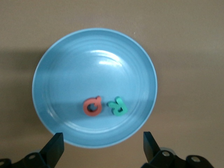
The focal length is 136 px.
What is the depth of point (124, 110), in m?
0.245
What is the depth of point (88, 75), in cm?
22.5
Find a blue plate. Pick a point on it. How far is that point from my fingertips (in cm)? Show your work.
Where the fingertips would meet: pixel (103, 133), depth ≈ 16.4 cm
Blue plate: pixel (63, 70), depth ≈ 21.3 cm
Forward = object depth - fingertip depth = 21.3 - 16.4 = 4.9 cm
Right of the fingertips ≈ -6.7 cm
Down from the fingertips ≈ -8.2 cm
Distance = √(forward² + right² + down²) = √(4.9² + (-6.7)² + (-8.2)²) = 11.7 cm
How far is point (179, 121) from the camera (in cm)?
28.7
